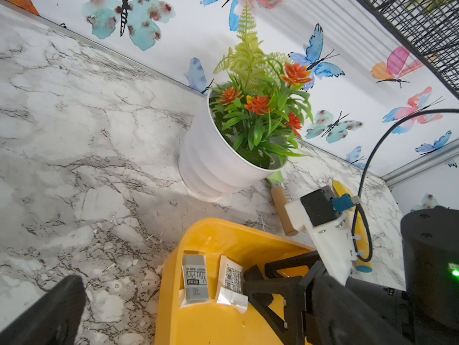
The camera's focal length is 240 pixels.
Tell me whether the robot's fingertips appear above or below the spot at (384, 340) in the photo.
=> Above
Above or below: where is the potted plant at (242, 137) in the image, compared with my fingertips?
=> Above
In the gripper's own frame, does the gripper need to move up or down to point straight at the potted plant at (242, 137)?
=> Down
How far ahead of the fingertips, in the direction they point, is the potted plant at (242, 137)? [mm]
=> Roughly 188 mm
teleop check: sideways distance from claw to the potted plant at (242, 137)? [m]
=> Right 0.052 m
